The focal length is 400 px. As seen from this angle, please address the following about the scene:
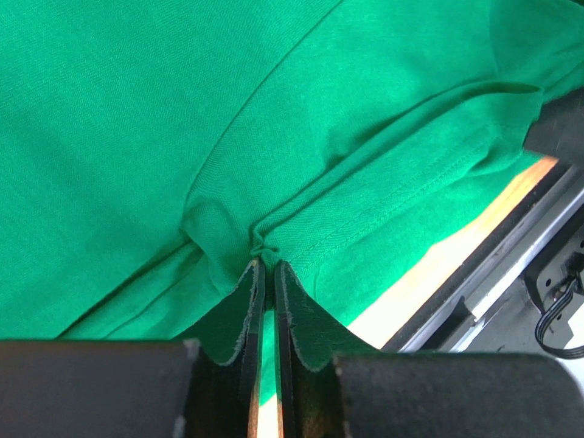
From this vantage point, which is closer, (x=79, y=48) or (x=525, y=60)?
(x=79, y=48)

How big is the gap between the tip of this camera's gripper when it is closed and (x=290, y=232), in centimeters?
1.9

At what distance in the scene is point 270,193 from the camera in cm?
15.6

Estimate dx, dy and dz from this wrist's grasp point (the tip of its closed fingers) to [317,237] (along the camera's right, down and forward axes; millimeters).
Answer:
(19, -13, 13)

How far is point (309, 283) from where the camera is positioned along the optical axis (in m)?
0.177

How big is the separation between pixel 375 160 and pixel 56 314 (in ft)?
0.451

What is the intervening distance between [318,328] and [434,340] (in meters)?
0.204

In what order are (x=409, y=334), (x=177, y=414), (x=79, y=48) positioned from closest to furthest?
(x=177, y=414), (x=79, y=48), (x=409, y=334)

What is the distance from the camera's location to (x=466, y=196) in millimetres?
207

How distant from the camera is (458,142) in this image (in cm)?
18.2

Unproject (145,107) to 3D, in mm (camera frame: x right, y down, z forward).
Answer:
(-50, -38, 131)

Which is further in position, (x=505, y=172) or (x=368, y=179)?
(x=505, y=172)

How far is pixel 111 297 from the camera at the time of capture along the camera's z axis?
146 millimetres

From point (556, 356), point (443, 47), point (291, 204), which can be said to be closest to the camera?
point (291, 204)

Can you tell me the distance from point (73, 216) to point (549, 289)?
0.309 metres

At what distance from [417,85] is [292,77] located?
62 millimetres

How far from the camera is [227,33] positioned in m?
0.137

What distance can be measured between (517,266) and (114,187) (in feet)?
0.859

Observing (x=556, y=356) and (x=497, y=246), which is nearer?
(x=497, y=246)

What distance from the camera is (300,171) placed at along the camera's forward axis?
6.31 inches

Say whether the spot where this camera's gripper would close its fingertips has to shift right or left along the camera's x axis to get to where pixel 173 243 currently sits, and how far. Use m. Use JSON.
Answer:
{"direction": "left", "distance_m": 0.037}

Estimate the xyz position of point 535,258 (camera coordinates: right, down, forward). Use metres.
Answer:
(0.170, 0.028, 0.284)

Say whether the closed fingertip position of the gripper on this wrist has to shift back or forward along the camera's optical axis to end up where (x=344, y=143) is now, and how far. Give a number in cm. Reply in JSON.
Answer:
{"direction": "forward", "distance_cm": 2.0}

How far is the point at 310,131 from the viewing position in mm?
159

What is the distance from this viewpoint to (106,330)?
0.144 metres

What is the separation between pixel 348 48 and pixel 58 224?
0.416ft

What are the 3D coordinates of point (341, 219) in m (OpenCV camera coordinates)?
(0.020, 0.000, 0.165)
